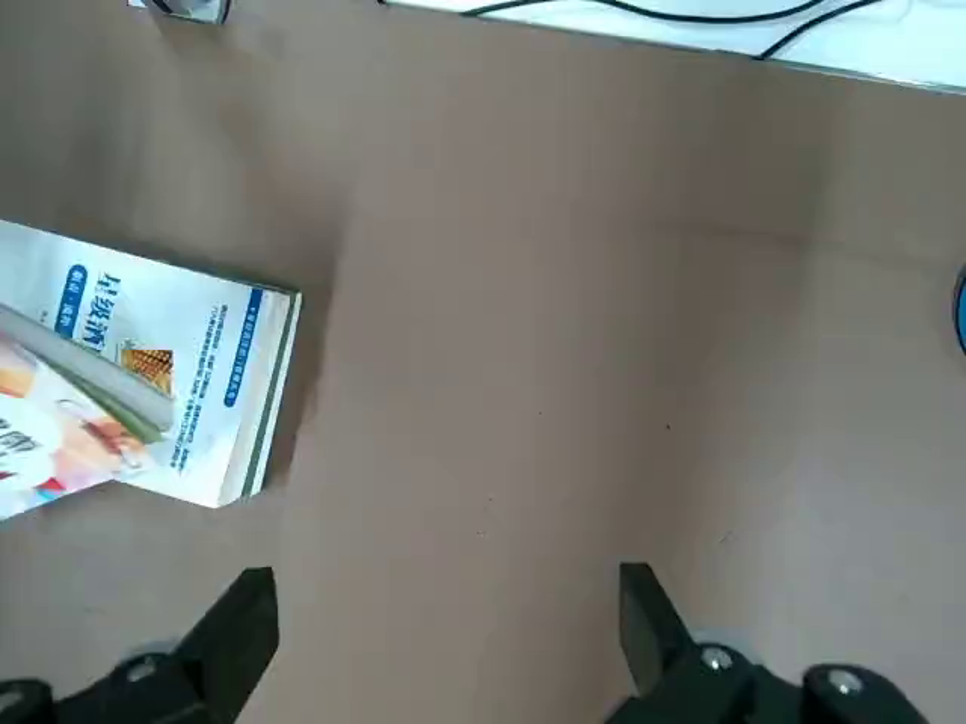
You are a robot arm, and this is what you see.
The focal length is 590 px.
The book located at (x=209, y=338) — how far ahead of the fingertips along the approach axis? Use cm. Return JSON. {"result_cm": 28.4}
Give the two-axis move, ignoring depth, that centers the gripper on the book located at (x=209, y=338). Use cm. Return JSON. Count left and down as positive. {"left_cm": 19.8, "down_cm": -4.1}
